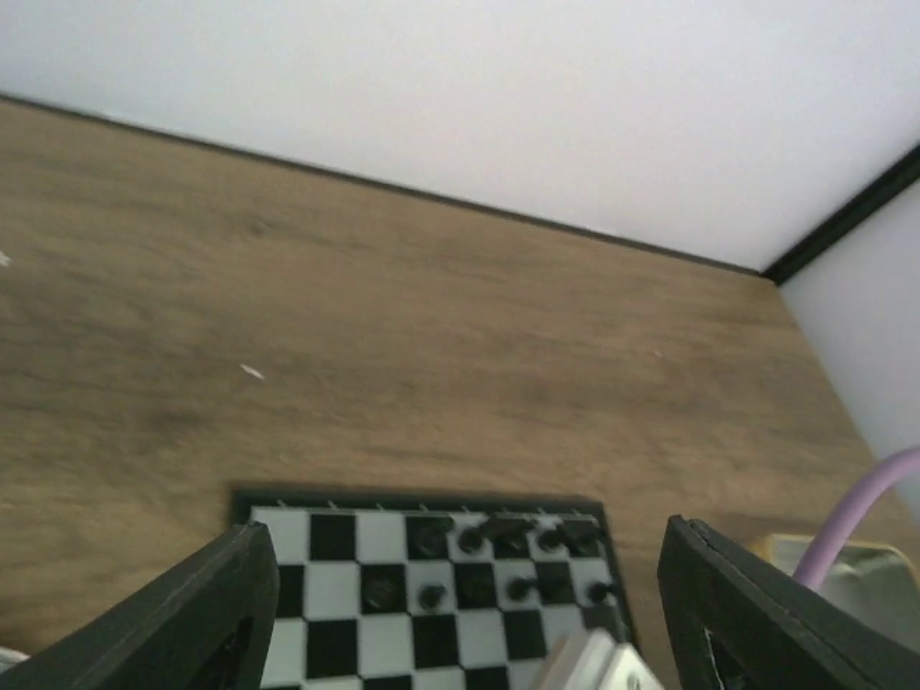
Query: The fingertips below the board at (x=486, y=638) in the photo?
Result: no
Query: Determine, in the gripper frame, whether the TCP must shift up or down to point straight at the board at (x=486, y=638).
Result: down
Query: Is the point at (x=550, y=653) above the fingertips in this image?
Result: no
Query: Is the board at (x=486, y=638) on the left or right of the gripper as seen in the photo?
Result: right
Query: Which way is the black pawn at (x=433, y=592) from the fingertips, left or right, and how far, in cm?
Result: left: 2.1 centimeters
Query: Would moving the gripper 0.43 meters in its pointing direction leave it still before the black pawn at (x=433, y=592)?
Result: no
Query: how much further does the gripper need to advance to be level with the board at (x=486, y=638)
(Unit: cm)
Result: approximately 17.5 centimeters
